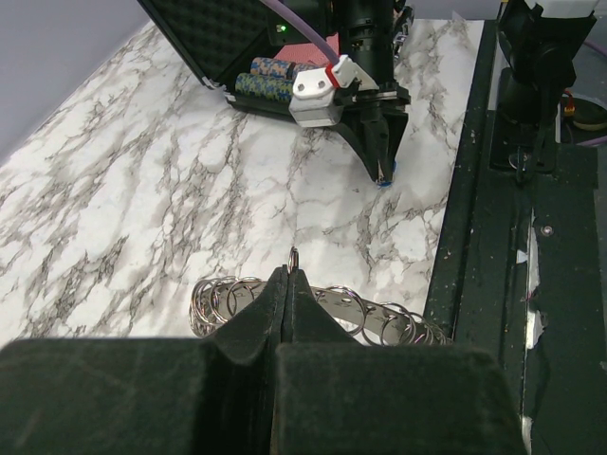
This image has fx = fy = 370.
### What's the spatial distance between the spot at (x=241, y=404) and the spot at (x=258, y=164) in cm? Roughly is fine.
49

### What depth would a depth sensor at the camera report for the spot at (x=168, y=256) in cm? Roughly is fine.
45

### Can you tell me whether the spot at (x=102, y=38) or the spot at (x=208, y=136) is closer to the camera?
spot at (x=208, y=136)

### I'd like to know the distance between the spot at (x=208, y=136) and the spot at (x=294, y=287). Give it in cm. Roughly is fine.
50

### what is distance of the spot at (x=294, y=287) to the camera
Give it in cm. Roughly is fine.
12

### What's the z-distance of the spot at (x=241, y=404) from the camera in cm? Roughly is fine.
5

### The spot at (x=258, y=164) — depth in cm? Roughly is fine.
52

